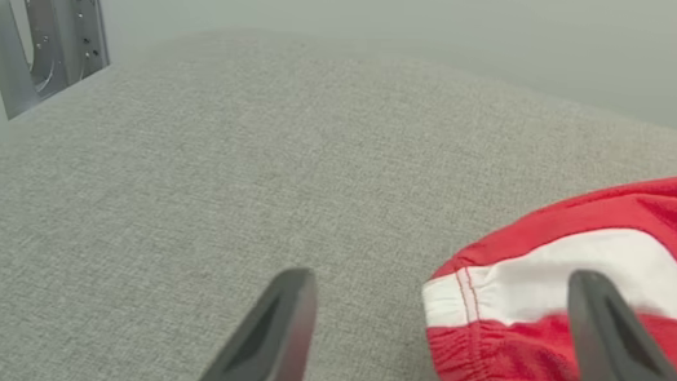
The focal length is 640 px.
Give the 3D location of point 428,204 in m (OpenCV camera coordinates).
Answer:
(0.046, 0.007, 0.319)

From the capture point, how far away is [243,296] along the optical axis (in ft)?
0.861

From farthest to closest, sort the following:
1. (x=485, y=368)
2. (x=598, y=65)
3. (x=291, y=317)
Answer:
1. (x=598, y=65)
2. (x=485, y=368)
3. (x=291, y=317)

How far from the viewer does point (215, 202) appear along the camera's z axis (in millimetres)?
314

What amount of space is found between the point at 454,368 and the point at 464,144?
210 mm

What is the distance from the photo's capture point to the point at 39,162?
344 millimetres

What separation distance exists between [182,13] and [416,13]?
320 millimetres

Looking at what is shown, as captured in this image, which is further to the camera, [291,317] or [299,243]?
[299,243]

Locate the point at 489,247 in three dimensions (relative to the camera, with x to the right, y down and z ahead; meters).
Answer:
(0.052, 0.019, 0.211)

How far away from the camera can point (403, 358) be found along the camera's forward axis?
9.39 inches

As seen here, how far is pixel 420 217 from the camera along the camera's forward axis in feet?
1.014

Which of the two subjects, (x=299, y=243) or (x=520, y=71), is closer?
(x=299, y=243)

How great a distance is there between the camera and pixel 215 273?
0.898ft

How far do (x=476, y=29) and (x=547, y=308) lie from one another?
631 millimetres

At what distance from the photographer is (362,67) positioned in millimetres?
469

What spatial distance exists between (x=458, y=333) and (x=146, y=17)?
832 mm

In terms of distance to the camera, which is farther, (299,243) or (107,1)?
(107,1)

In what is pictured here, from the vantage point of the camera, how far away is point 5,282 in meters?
0.268

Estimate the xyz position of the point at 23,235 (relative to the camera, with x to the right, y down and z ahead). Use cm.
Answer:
(-13.5, 2.0, 29.2)

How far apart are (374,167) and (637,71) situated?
1.707 ft

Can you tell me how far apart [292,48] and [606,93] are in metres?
0.435

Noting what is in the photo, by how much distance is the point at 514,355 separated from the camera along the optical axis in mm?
178

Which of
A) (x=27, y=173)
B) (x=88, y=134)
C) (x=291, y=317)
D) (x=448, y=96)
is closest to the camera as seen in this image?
(x=291, y=317)
